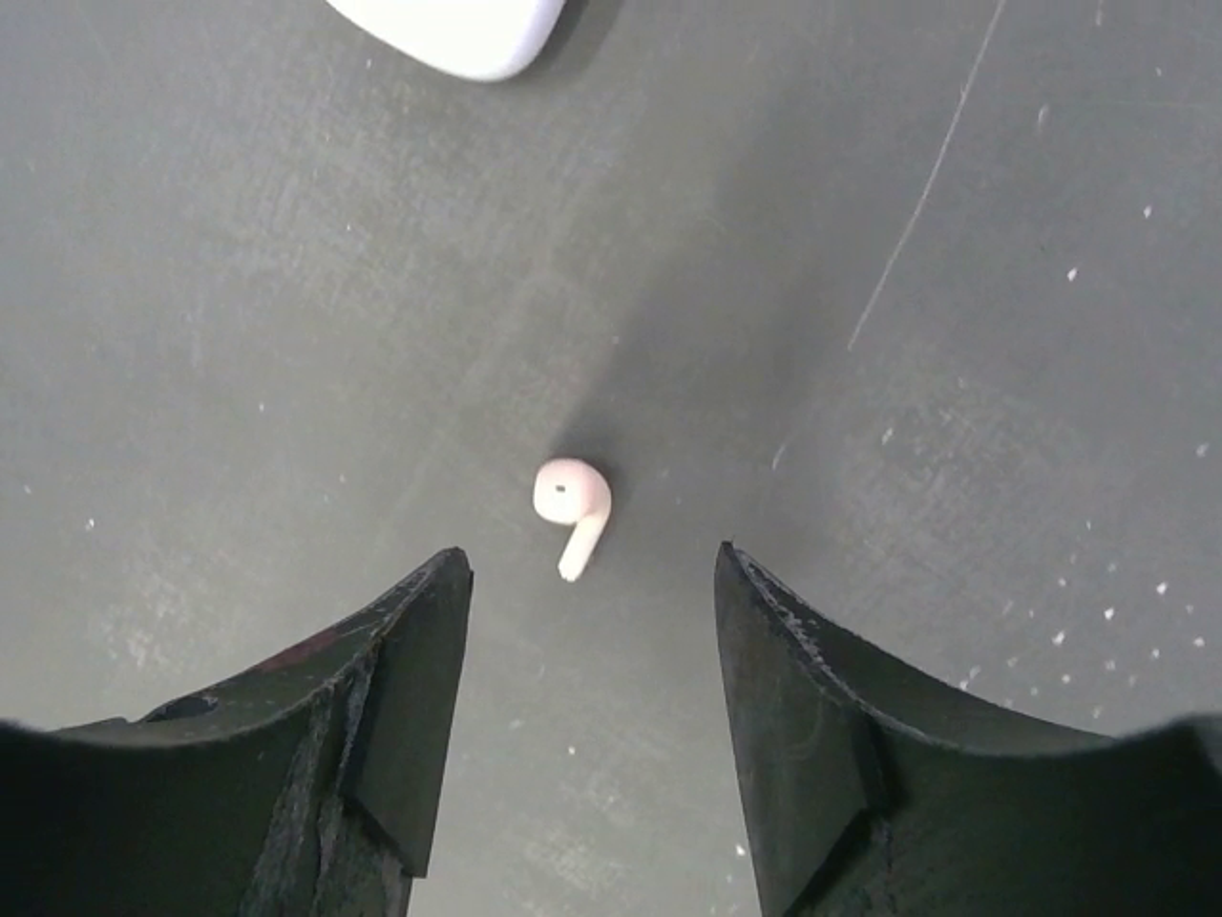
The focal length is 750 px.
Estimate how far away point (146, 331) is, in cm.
19.4
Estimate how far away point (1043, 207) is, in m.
0.148
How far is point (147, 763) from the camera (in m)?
0.043
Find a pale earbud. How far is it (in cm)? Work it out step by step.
Position in the image: (569, 491)
Endpoints: (557, 460), (593, 553)
Span in the image = sqrt((593 - 557)**2 + (553 - 460)**2) = 100 px
True span ~ 2.5 cm
Depth = focal length * true span / span in the image = 750 * 2.5 / 100 = 18.8 cm
